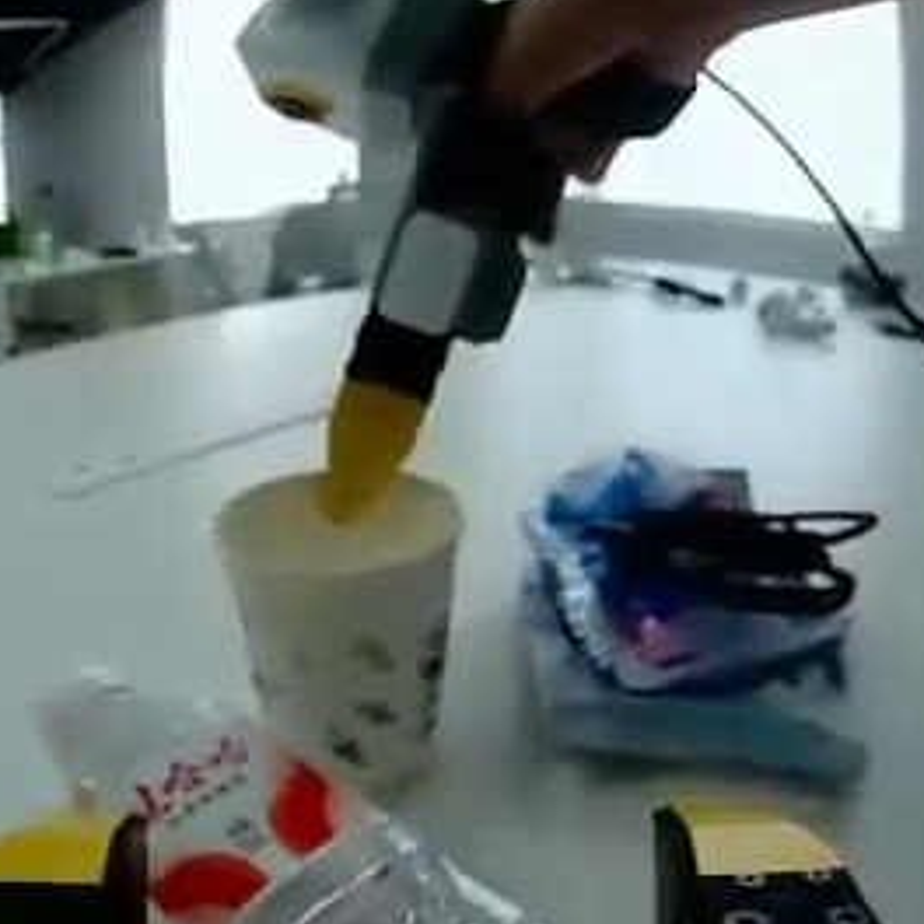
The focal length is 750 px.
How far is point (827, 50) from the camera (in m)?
1.737
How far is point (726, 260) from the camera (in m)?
2.275
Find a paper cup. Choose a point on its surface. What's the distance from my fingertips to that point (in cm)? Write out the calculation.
Where the fingertips would meet: at (362, 792), depth ~ 12.4 cm
Paper cup: at (341, 603), depth ~ 17.8 cm
Ahead = object depth - fingertip depth = 17.8 - 12.4 = 5.4 cm
Right of the fingertips ~ -0.6 cm
Down from the fingertips ~ -2.7 cm
Distance = sqrt(ahead**2 + right**2 + down**2) = sqrt(5.4**2 + (-0.6)**2 + (-2.7)**2) = 6.1 cm
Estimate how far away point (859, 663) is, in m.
0.248
